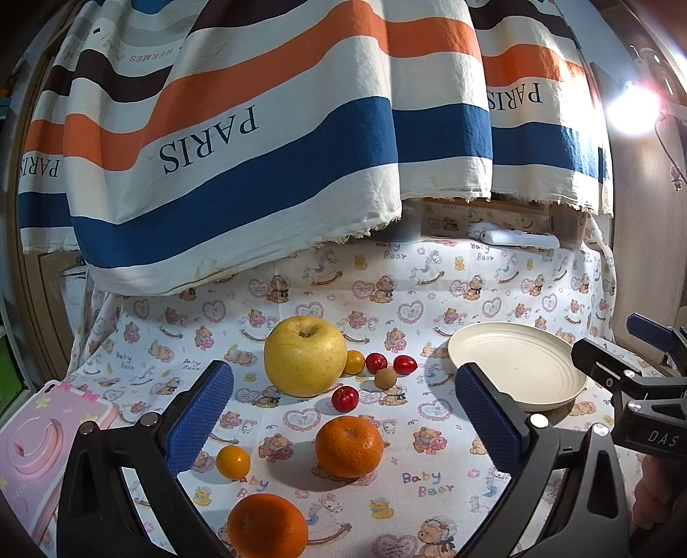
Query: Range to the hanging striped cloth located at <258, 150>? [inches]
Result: Approximately 9.2 in.
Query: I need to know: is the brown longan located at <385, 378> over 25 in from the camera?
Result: No.
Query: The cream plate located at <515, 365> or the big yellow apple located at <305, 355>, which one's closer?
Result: the big yellow apple
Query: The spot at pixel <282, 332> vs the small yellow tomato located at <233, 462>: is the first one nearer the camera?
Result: No.
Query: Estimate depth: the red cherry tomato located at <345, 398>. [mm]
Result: 234 mm, roughly.
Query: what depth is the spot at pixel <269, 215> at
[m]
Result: Roughly 0.246 m from the viewpoint.
